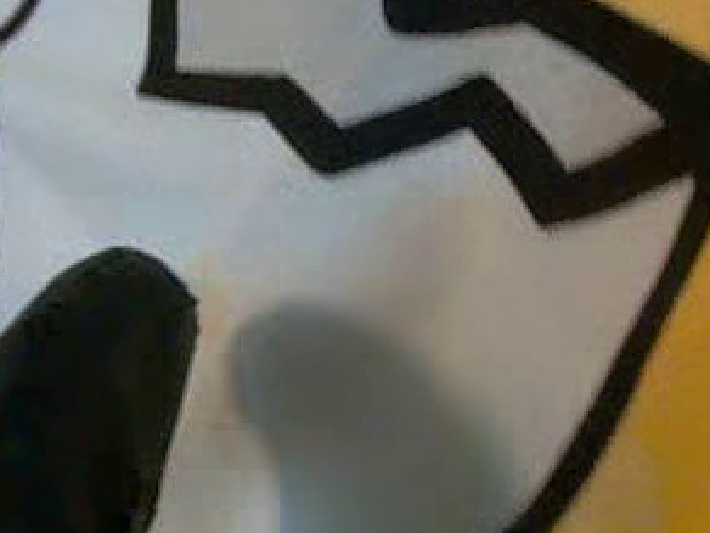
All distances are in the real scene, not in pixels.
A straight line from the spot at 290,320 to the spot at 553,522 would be 3.8 centimetres long.
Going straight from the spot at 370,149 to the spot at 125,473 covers 4.8 centimetres.
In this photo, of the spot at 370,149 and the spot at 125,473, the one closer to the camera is the spot at 125,473.
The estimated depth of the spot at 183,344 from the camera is 10.1 centimetres.
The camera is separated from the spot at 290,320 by 11.1 centimetres.
